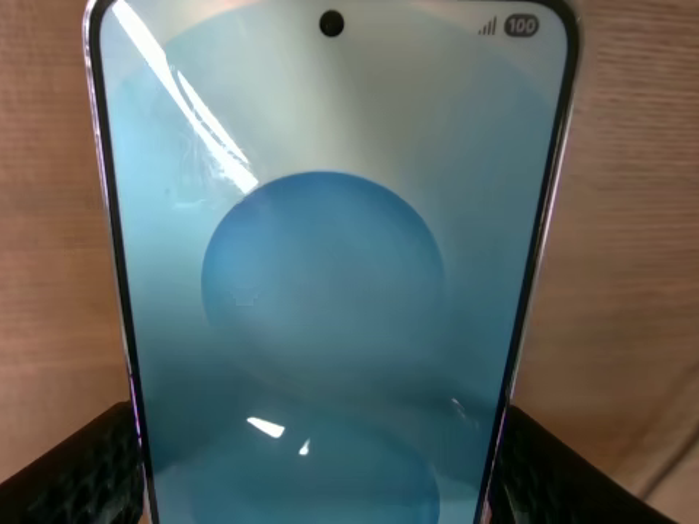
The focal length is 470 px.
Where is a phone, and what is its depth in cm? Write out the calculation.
Position in the image: (332, 133)
Endpoints: (117, 262), (538, 262)
Size in pixels = 538 - 117 = 421 px
Physical size ≈ 7.1 cm
Depth = focal length * physical size / size in pixels = 470 * 7.1 / 421 = 7.9 cm
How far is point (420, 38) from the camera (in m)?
0.067
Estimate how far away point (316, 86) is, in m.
0.070
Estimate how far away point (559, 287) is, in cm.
18.0
